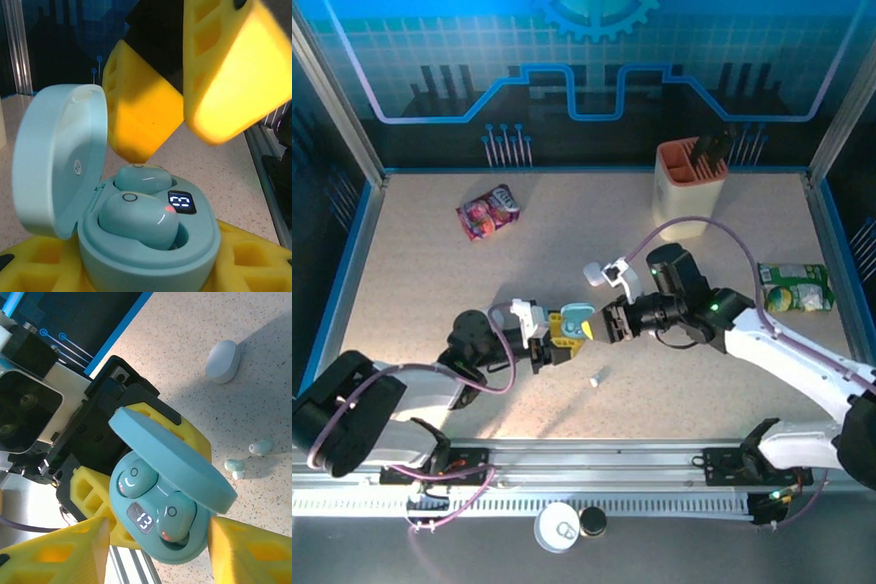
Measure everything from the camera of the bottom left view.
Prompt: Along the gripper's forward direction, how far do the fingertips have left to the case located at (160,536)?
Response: Estimated 0.006 metres.

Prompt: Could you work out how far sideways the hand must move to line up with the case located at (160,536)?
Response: Should be 0.001 metres to the right.

